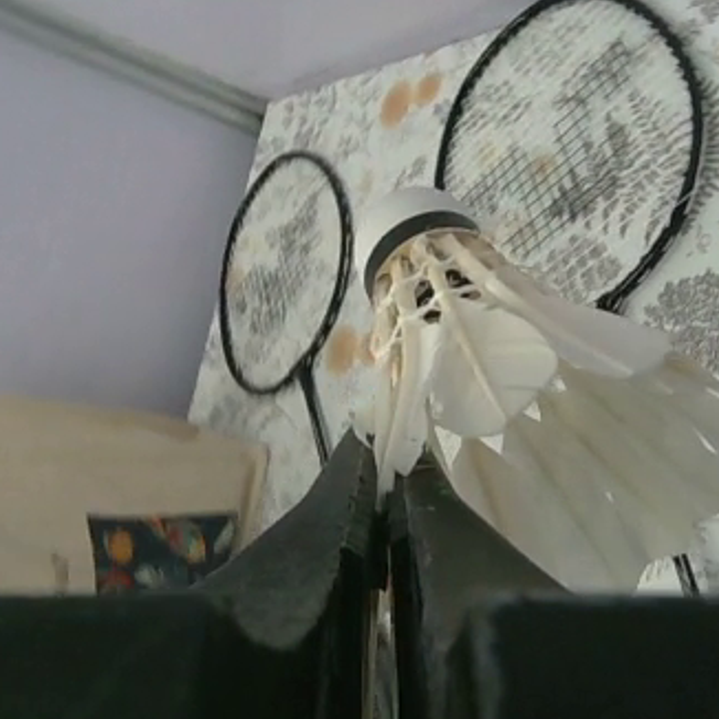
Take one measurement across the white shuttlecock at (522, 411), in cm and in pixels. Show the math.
Real span: about 6.3 cm
Edge pixels: (376, 317), (695, 523)
Apparent span = sqrt((695 - 376)^2 + (523 - 317)^2) = 380 px
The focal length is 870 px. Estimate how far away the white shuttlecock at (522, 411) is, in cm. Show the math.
Distance = focal length * real span / apparent span = 870 * 6.3 / 380 = 14.4 cm
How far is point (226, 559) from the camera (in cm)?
68.3
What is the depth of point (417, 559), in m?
0.09
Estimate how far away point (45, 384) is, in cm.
82.2
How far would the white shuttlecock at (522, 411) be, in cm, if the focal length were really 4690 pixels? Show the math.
Distance = focal length * real span / apparent span = 4690 * 6.3 / 380 = 77.8 cm
